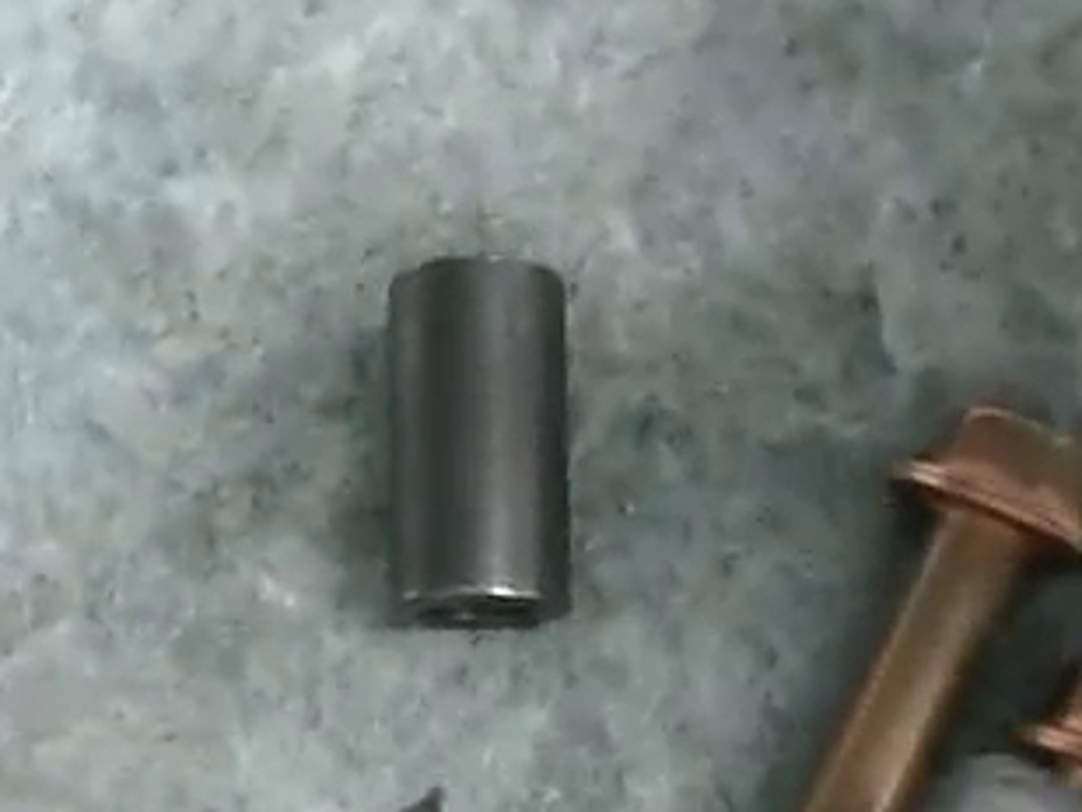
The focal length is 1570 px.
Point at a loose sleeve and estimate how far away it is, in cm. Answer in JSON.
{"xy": [481, 442], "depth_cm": 14.6}
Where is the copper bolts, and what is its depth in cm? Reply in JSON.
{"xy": [866, 782], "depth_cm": 13.8}
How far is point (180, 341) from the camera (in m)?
0.17
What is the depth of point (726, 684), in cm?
15.0
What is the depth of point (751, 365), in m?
0.15
